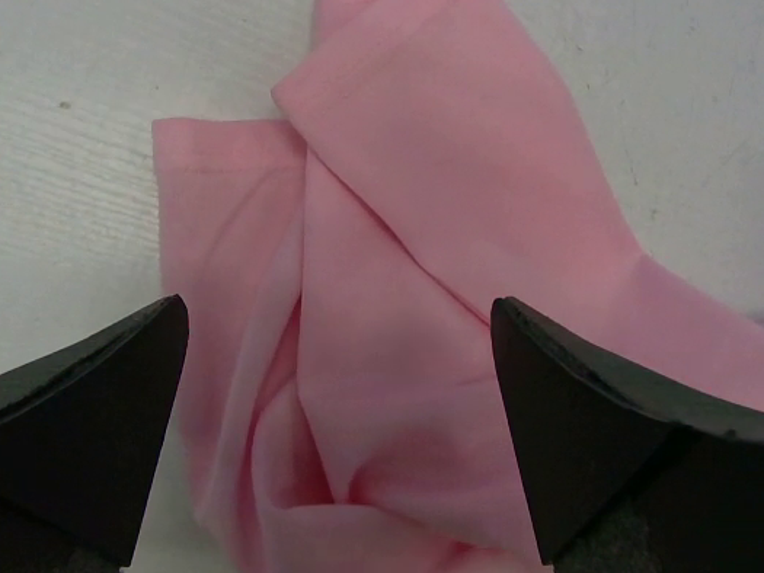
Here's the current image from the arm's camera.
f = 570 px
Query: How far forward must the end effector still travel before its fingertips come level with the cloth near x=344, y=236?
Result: 5.2 cm
